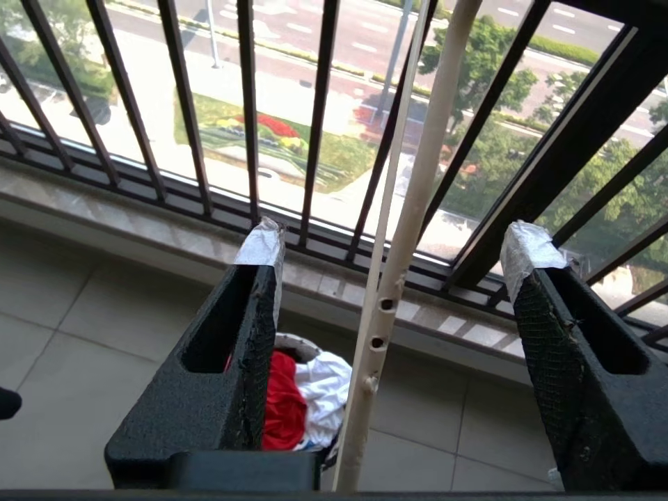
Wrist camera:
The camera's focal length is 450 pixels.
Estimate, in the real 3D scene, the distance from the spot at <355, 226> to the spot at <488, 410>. 0.688 m
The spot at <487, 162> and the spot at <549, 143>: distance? 0.122 m
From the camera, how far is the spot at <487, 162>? 0.796 m
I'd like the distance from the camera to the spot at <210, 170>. 1.071 m
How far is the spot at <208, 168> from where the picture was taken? 1.067 m
